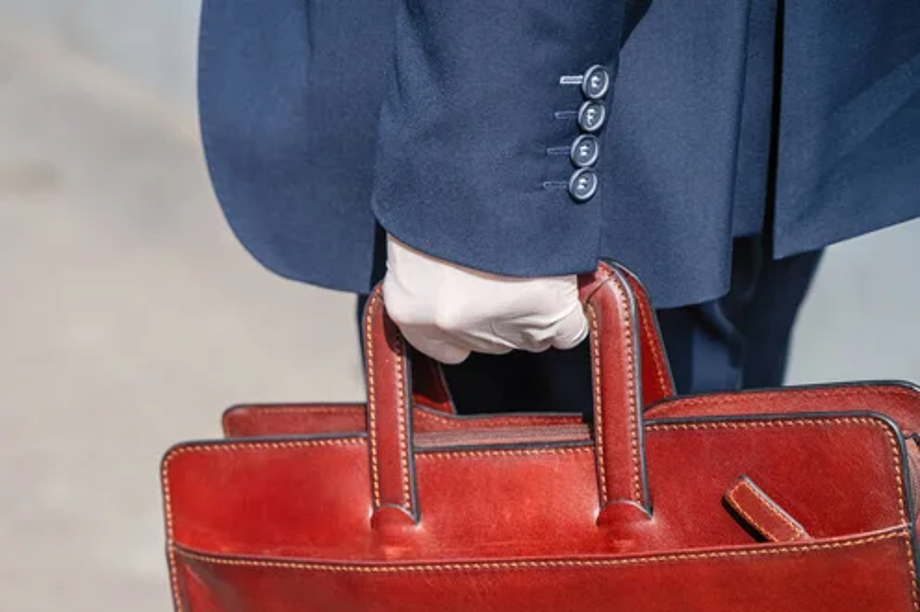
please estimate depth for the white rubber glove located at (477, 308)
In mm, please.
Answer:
I'd estimate 1076 mm.
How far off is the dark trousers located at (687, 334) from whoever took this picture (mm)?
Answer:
Its depth is about 1293 mm.
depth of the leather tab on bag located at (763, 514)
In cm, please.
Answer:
The depth is 108.8 cm.
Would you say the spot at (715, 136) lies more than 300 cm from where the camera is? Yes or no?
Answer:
no
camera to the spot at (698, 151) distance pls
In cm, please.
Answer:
Looks like 111.8 cm.
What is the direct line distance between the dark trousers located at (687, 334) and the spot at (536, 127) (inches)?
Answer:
11.6 in
